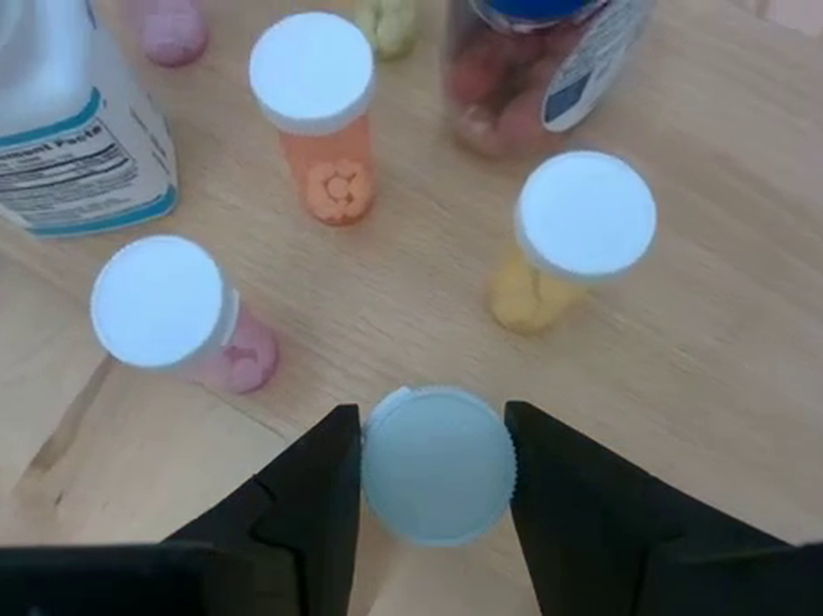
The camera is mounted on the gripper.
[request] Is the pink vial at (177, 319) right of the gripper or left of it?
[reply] Left, I think.
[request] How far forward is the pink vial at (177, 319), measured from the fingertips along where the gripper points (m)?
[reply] 0.007 m more.
